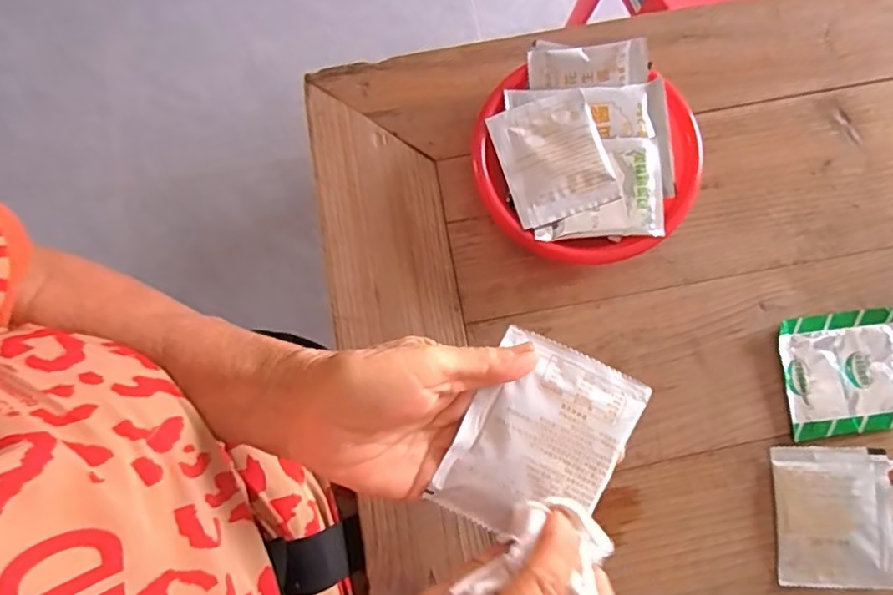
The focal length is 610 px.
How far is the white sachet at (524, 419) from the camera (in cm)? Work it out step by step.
Edge pixels: (587, 355), (497, 536)
Real size ≈ 9.8 cm
Size in the image = √((587 − 497)² + (536 − 355)²) = 202 px
Depth = focal length × real size / size in the image = 610 × 9.8 / 202 = 29.6 cm
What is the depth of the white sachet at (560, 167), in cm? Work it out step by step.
Edge pixels: (532, 102), (574, 215)
Real size ≈ 7.6 cm
Size in the image = √((574 − 532)² + (215 − 102)²) = 121 px
Depth = focal length × real size / size in the image = 610 × 7.6 / 121 = 38.3 cm
